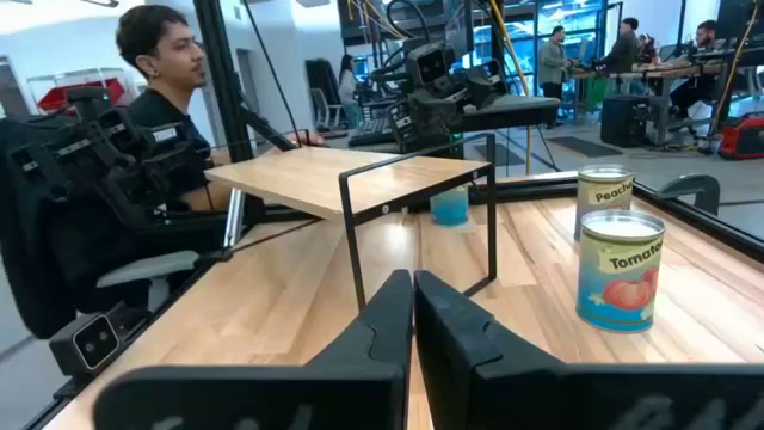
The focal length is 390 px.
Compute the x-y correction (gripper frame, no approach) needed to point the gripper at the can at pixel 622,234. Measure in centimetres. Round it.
right: 21 cm; down: 8 cm
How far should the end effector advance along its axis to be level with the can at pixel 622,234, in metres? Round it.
0.22 m
